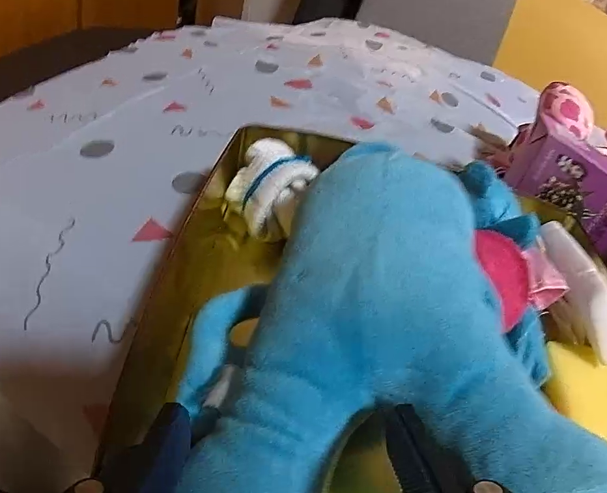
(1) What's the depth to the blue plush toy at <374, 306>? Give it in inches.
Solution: I'd say 4.8 in.
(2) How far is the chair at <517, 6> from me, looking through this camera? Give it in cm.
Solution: Around 78.3 cm.
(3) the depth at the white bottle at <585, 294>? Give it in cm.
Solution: 17.8 cm from the camera.
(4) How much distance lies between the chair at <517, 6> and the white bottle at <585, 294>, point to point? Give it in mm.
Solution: My estimate is 973 mm.
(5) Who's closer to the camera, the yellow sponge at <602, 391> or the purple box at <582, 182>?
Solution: The yellow sponge, I think.
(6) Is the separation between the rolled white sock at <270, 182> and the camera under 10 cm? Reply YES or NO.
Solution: NO
